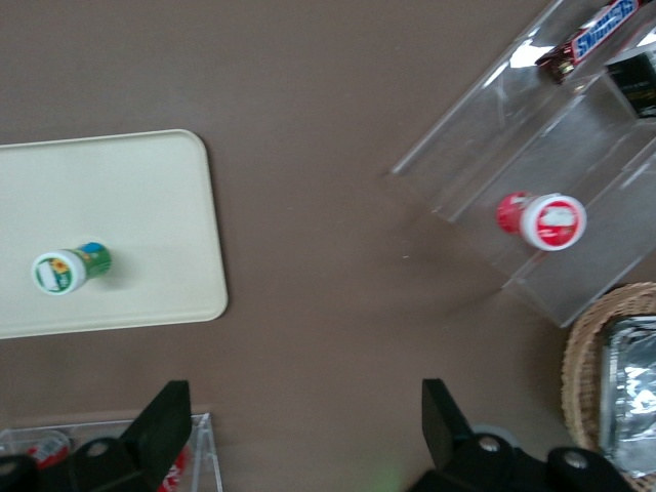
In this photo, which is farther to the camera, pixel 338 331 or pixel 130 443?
pixel 338 331

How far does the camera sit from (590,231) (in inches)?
15.97

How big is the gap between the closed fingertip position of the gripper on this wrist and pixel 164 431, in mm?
56

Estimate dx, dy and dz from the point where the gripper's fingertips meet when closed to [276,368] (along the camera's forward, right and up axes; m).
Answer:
(0.437, -0.075, -0.130)

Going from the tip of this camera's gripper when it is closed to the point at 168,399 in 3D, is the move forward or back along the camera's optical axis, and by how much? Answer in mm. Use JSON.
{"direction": "back", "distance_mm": 33}

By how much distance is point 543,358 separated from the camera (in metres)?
0.595

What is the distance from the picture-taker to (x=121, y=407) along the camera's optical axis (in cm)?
60.0

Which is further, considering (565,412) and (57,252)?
(565,412)

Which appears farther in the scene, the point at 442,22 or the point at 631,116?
the point at 442,22

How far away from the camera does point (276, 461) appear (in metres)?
0.623

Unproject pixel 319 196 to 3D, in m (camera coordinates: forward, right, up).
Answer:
(0.543, -0.019, 0.069)

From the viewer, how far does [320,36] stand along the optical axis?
0.502m

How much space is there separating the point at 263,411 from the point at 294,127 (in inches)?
16.69

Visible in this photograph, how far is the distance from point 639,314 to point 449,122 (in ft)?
1.247

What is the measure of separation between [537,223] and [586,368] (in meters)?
0.298

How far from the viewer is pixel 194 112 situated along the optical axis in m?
0.518

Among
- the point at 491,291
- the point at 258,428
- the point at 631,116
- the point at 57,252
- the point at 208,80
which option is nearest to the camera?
the point at 631,116

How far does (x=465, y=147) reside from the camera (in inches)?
20.90

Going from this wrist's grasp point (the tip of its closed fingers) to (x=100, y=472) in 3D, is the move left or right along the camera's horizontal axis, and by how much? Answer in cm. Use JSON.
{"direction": "left", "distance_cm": 4.2}

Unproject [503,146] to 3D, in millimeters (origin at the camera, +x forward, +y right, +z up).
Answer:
(530, 231, 136)

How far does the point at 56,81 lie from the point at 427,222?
1.723 ft

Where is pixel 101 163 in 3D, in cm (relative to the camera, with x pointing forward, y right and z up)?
(52.7, -31.1, 11.2)

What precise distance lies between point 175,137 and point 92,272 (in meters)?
0.206

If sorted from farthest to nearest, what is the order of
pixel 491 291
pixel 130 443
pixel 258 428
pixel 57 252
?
pixel 258 428
pixel 491 291
pixel 57 252
pixel 130 443

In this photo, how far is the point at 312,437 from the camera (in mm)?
615

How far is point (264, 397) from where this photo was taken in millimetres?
601

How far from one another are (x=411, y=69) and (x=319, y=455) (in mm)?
587
